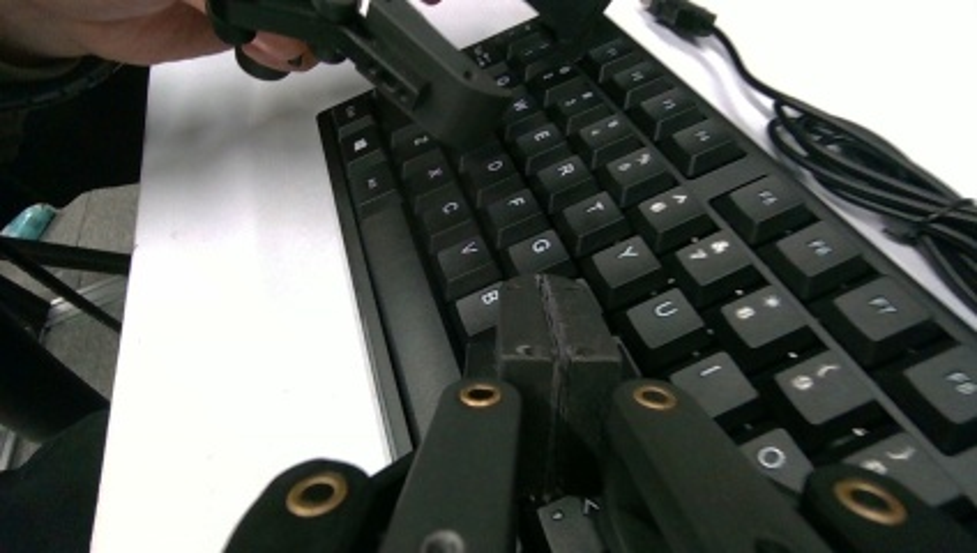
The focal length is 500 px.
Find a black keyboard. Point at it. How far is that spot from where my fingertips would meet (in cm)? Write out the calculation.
Where the fingertips would meet: pixel (527, 305), depth ≈ 11.2 cm
Black keyboard: pixel (618, 192), depth ≈ 14.8 cm
Ahead = object depth − fingertip depth = 14.8 − 11.2 = 3.6 cm
Right of the fingertips ≈ 3.0 cm
Down from the fingertips ≈ -3.1 cm
Total distance = √(ahead² + right² + down²) = √(3.6² + 3.0² + (-3.1)²) = 5.6 cm
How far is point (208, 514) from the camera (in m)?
0.136
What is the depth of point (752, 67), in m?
0.196
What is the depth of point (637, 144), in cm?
15.9
